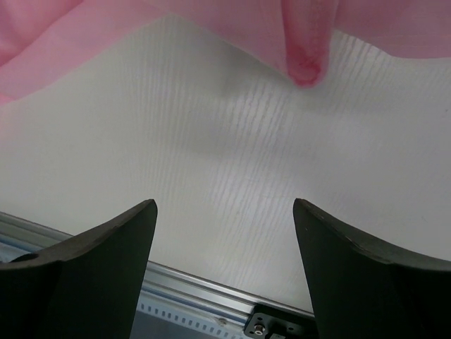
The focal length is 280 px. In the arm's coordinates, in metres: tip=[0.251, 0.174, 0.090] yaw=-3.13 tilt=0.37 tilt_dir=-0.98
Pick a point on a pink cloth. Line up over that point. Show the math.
Pink cloth: at (49, 37)
Going straight down, the gripper lands at: (246, 141)
Error right in the image ~ -0.146 m
Error up in the image ~ 0.073 m
Image right, in the arm's axes = (cos(yaw), sin(yaw)) = (cos(-3.13), sin(-3.13)) = (-1.000, -0.012)
Image up, in the arm's axes = (-sin(yaw), cos(yaw)) = (0.012, -1.000)
Move = error right * image right + error up * image up = -0.146 * (-1.000, -0.012) + 0.073 * (0.012, -1.000) = (0.147, -0.071) m
Target = tip + move = (0.251, 0.174) + (0.147, -0.071) = (0.398, 0.103) m
Length of the move = sqrt(0.147**2 + (-0.071)**2) = 0.163 m
Lined up before the move (within 0.02 m)? 0.163 >= 0.02, so no
